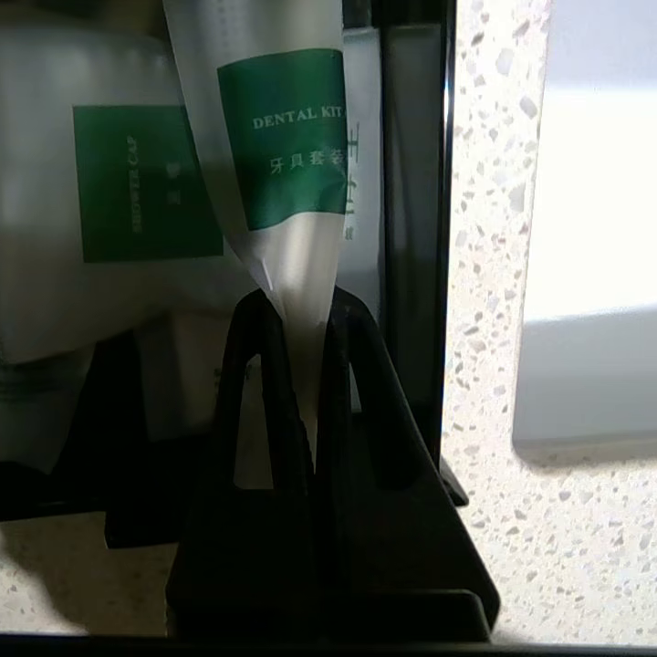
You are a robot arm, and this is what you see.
1. the green label @ <280, 88>, width
Answer in mm. Number only.
21
2. Range to the green label @ <280, 88>? Answer in mm. Number only.
101
